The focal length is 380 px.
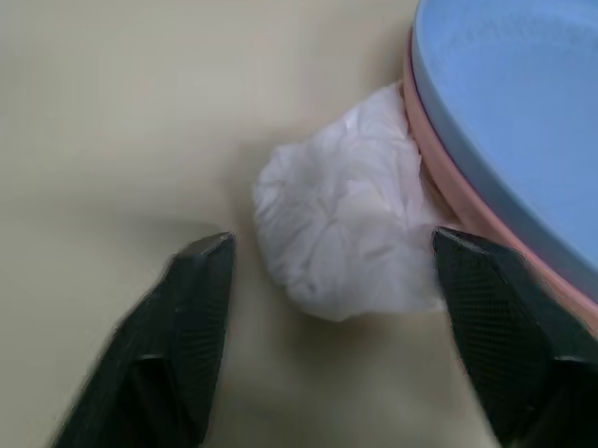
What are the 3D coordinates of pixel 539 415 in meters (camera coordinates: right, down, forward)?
(0.039, 0.031, 0.061)

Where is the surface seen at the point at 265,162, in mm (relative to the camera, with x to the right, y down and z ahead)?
(-11, -21, 126)

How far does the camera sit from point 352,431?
86 mm

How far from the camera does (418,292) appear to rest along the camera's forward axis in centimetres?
9.4

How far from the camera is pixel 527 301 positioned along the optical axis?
0.209ft

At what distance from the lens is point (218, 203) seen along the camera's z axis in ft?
0.374

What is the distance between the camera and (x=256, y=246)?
106 mm

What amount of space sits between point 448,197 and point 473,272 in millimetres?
32

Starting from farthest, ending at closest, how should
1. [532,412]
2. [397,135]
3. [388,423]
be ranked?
[397,135]
[388,423]
[532,412]

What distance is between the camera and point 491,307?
0.233 ft

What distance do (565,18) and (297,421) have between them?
8.44 inches

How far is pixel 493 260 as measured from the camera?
73 millimetres

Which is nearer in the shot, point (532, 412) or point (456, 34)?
point (532, 412)

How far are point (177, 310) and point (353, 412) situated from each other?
5.1 centimetres

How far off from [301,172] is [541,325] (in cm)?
6.8

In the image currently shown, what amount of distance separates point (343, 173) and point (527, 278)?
2.03 inches

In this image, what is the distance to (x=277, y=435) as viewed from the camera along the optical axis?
8.5 cm

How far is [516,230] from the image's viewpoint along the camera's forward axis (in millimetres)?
91

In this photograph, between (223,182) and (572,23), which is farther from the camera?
(572,23)

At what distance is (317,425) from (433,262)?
0.049 meters

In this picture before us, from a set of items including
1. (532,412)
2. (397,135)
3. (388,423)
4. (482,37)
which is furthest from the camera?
(482,37)

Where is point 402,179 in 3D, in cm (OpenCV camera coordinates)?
(3.0, -1.3, 10.9)

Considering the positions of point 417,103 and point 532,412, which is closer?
point 532,412
